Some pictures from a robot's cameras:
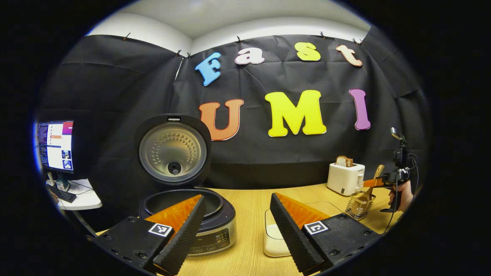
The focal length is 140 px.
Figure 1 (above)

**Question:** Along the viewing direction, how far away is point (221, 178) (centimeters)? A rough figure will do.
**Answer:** 72 centimeters

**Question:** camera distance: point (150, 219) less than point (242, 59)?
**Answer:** Yes

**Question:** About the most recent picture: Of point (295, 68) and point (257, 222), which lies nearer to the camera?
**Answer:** Point (257, 222)

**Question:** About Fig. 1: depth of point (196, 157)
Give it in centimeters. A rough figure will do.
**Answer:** 35 centimeters

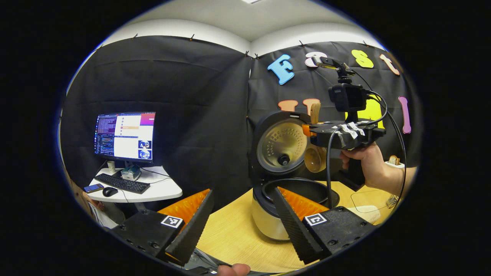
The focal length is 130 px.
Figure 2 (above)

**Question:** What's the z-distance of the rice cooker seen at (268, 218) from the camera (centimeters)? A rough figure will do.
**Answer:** 22 centimeters

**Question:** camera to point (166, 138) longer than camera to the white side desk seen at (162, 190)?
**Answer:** Yes

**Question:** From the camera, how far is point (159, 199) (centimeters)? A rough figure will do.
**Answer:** 31 centimeters

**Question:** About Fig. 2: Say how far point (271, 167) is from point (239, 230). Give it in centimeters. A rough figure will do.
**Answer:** 25 centimeters

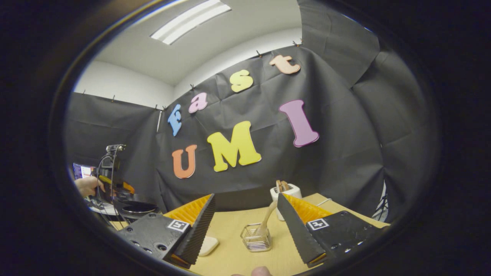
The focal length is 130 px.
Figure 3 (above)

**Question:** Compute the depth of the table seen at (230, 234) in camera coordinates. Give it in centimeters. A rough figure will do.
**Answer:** 45 centimeters

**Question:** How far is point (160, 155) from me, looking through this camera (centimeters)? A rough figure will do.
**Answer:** 111 centimeters

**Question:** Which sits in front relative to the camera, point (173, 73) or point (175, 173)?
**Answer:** Point (175, 173)

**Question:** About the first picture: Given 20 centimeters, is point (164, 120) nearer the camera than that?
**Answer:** No

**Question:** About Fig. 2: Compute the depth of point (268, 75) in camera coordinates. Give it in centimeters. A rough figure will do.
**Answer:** 92 centimeters

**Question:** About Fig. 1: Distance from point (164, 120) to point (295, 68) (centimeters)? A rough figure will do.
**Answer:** 77 centimeters

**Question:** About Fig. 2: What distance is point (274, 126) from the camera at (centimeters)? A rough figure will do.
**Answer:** 32 centimeters

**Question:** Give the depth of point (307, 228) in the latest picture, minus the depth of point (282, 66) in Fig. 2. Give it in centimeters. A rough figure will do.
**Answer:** -75 centimeters

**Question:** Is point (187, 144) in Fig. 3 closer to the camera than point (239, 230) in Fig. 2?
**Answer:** No

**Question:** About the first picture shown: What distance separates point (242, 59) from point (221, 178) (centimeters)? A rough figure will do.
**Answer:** 91 centimeters

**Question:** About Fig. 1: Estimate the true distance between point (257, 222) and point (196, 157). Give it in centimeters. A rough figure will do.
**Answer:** 31 centimeters

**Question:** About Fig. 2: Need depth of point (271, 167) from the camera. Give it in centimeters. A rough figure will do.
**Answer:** 37 centimeters

